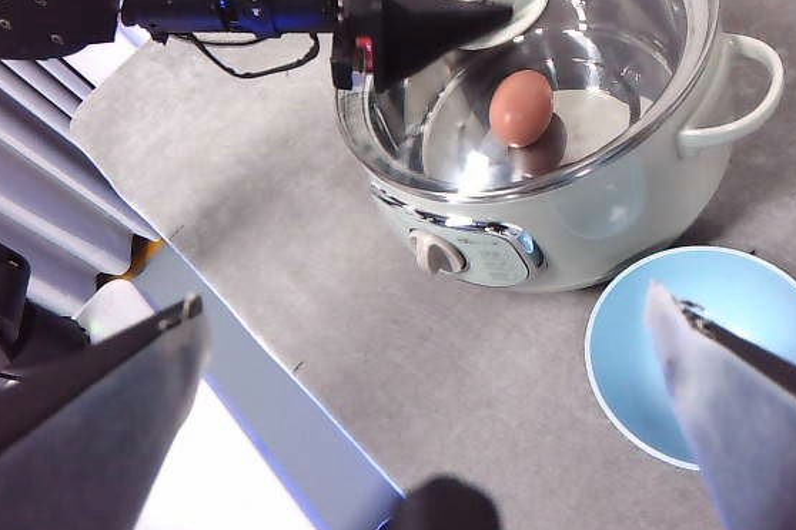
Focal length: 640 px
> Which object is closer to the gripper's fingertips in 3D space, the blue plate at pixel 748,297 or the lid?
blue plate
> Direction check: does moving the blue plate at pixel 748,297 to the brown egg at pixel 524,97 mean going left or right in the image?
left
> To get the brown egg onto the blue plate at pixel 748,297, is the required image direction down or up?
down
